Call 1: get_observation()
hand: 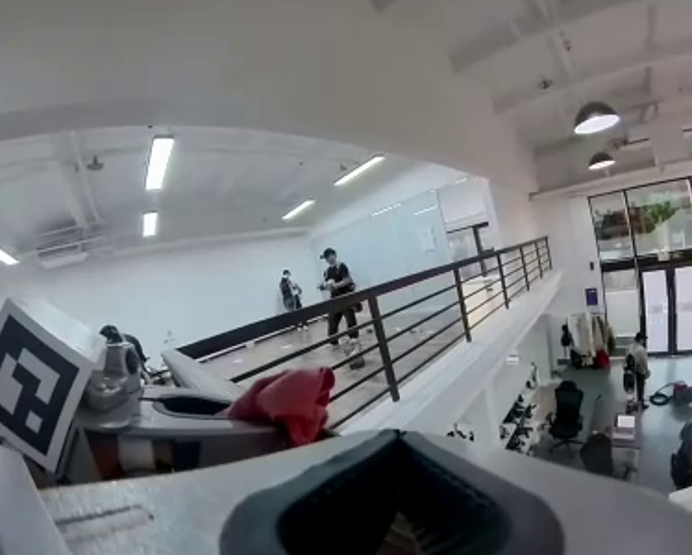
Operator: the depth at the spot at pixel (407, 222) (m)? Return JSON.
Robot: {"answer_m": 5.34}
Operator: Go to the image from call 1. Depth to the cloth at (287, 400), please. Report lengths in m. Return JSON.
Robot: {"answer_m": 0.18}
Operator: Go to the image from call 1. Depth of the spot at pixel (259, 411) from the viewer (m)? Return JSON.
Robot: {"answer_m": 0.18}
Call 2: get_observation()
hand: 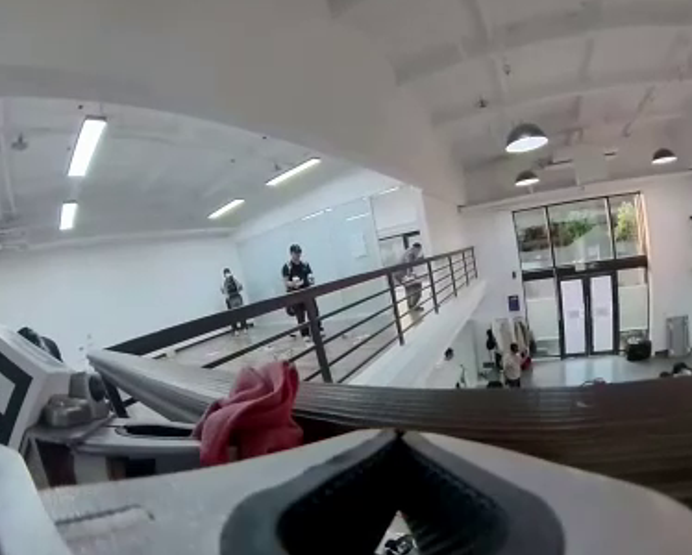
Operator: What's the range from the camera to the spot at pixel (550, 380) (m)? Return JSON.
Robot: {"answer_m": 5.24}
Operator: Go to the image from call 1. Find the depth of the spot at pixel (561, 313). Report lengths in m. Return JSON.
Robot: {"answer_m": 5.66}
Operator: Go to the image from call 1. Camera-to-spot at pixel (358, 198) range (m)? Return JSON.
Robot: {"answer_m": 6.35}
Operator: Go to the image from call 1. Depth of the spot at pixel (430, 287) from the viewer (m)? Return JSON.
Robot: {"answer_m": 5.21}
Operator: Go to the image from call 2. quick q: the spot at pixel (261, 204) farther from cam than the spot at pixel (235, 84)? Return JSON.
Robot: {"answer": true}
